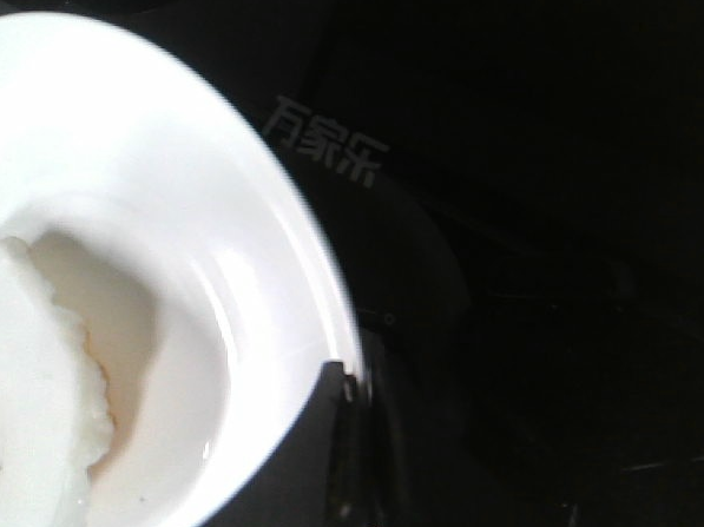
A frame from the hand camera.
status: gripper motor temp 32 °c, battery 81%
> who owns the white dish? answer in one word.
unknown
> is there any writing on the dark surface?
yes, there are some pale chinese characters on it.
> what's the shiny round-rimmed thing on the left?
a white plate or shallow bowl
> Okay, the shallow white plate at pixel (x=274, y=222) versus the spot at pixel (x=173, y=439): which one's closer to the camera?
Of the shallow white plate at pixel (x=274, y=222) and the spot at pixel (x=173, y=439), the camera is closer to the shallow white plate at pixel (x=274, y=222).
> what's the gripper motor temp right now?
32 °c
